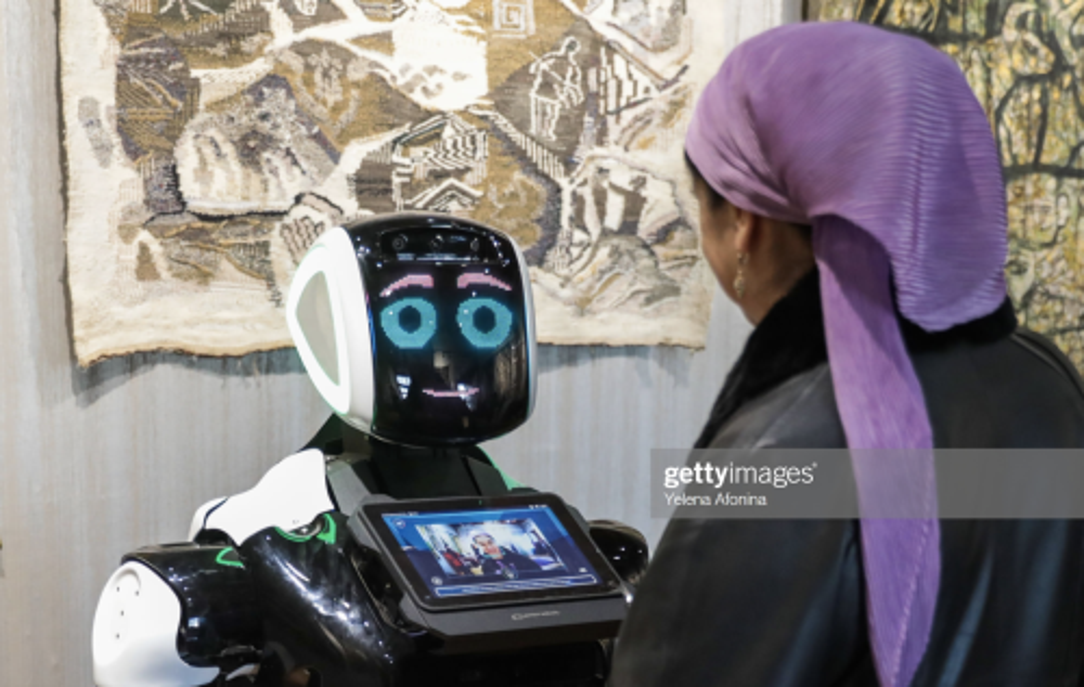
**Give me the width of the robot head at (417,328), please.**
About 0.9 feet, judging by the image.

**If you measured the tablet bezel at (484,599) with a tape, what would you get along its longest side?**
0.8 feet, roughly.

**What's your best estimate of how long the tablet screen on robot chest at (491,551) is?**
0.8 feet, roughly.

